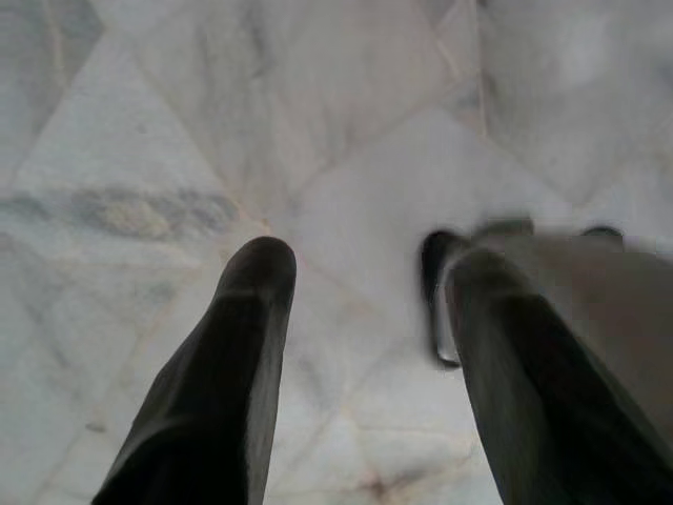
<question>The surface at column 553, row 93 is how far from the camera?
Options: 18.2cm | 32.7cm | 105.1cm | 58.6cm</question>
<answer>58.6cm</answer>
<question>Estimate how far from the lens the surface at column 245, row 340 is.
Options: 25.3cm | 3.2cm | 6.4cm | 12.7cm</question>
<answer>6.4cm</answer>
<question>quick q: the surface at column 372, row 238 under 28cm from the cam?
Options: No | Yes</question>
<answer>No</answer>
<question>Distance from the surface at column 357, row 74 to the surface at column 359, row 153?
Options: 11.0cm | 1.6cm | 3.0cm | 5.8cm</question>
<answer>11.0cm</answer>
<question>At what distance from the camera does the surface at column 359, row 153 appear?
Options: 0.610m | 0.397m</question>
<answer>0.610m</answer>
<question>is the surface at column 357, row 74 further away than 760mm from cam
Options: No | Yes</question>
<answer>No</answer>
